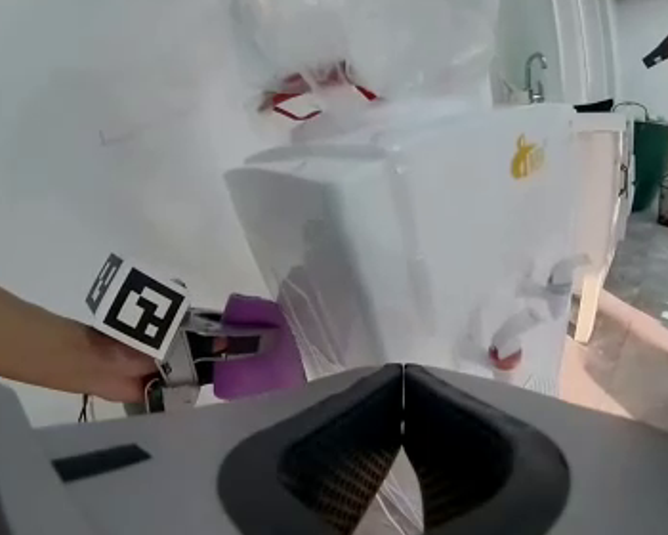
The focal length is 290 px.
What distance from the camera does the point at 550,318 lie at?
9.61 inches

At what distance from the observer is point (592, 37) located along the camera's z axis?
139.3 centimetres

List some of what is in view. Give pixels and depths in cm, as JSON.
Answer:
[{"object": "red tap", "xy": [512, 358], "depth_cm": 17.9}]

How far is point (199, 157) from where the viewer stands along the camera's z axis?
0.525m

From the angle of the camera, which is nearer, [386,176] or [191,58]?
[386,176]

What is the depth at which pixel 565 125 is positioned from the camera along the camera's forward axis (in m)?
0.171

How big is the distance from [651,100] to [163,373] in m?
4.578

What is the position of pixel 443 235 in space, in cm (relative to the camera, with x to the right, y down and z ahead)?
(5.3, -1.5, 13.2)

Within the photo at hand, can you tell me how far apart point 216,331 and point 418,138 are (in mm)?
270

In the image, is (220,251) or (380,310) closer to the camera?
(380,310)

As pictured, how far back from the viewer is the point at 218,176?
55.1cm

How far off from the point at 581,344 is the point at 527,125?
100.8 cm

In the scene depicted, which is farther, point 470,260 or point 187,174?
point 187,174

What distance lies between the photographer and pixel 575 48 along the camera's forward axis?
1.279 m

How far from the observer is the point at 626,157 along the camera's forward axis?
2.215 ft

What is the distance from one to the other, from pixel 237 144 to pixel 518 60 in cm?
154.8

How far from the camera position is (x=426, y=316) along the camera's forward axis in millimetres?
145

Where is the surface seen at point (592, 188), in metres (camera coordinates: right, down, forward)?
(0.691, -0.198, 0.553)
